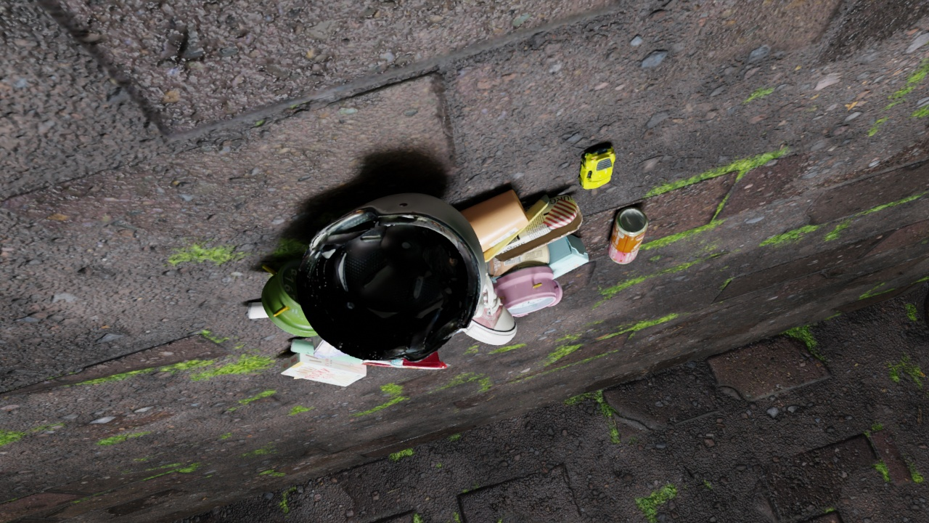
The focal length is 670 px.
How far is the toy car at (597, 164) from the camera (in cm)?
99.5
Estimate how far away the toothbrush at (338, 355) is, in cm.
130.3
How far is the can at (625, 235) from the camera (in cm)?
124.4
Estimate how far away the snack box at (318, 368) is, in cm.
138.7
